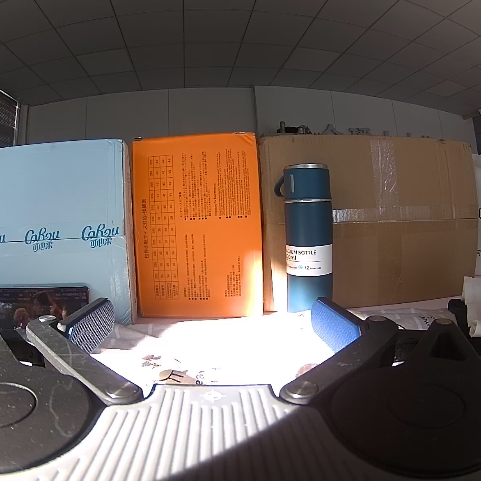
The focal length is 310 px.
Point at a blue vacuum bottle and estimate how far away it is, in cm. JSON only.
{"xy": [306, 184], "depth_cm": 37.0}
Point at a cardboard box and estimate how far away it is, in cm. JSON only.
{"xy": [404, 195], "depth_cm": 41.9}
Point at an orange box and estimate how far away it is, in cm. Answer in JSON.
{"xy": [194, 186], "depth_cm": 45.7}
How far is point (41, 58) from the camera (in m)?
2.581
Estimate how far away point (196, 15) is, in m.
2.244
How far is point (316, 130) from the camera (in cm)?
398.4
